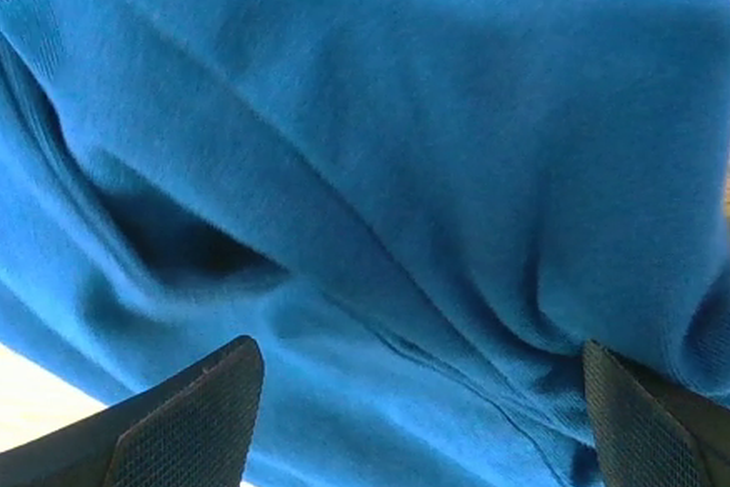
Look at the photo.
the blue cloth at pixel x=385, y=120 lateral offset relative to the gripper - 4 mm left
the blue cloth offset from fingertips along pointing direction - 10 mm
